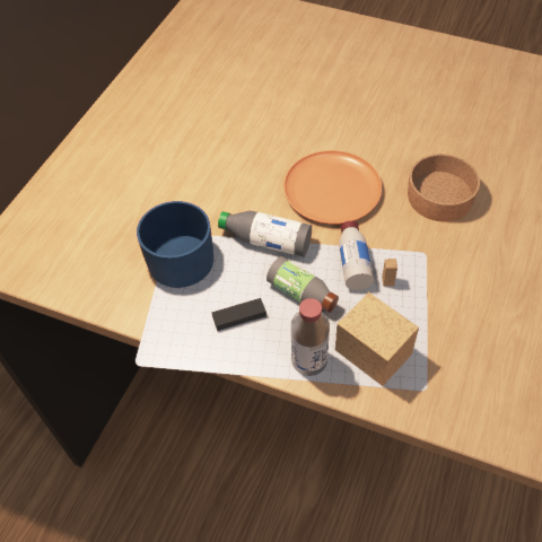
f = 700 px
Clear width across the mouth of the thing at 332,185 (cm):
17.0
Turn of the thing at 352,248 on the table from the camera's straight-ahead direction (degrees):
2
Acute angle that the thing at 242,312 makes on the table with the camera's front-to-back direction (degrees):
74
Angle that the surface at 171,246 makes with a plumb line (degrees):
90
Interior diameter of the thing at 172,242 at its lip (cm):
10.7
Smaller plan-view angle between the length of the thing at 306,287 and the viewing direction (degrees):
50
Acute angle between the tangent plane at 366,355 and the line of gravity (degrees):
0
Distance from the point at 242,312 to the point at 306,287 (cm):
10.8
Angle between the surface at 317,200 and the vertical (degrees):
90
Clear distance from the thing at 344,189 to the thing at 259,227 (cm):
2.9
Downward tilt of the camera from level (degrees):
54
